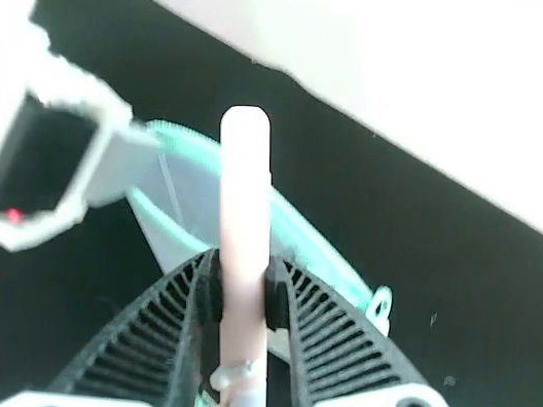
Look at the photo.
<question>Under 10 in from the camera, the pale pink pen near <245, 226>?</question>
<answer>yes</answer>
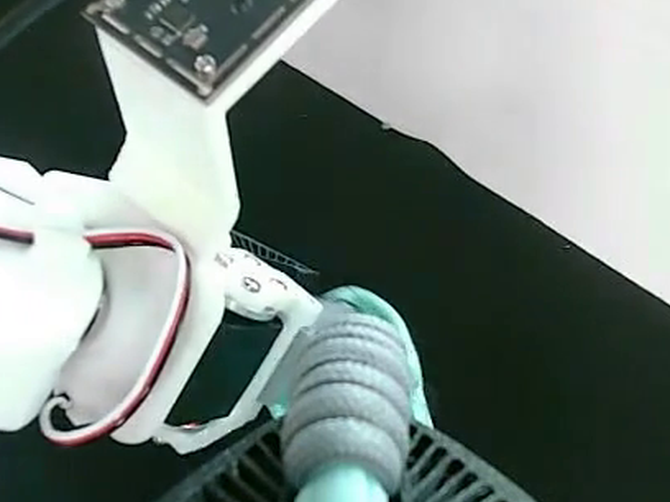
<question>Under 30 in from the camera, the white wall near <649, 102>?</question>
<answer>yes</answer>
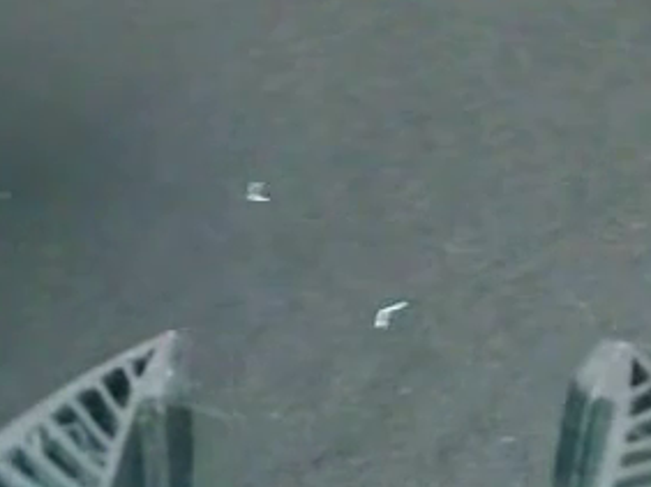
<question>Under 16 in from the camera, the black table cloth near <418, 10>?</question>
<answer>yes</answer>
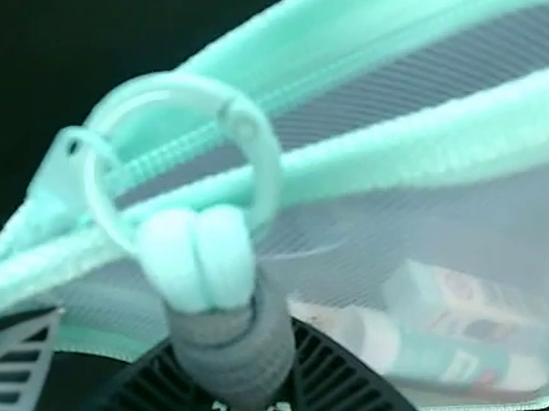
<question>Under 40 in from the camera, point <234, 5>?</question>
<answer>yes</answer>
